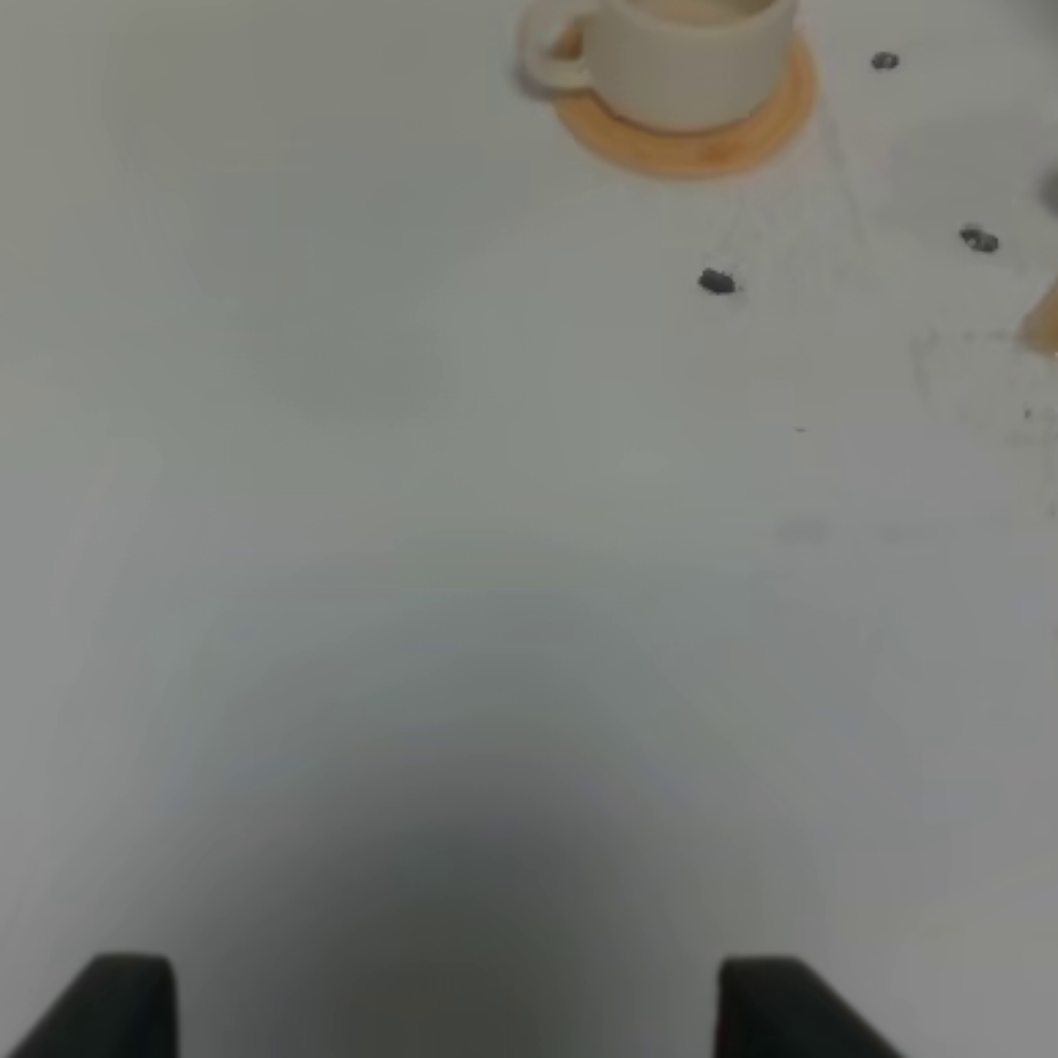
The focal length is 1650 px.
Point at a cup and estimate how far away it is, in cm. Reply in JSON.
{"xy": [687, 23], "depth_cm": 46.6}
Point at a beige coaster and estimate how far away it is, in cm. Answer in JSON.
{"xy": [731, 148], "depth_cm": 45.8}
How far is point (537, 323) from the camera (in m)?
0.432
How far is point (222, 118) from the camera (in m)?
0.469
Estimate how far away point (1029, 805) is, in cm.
36.3
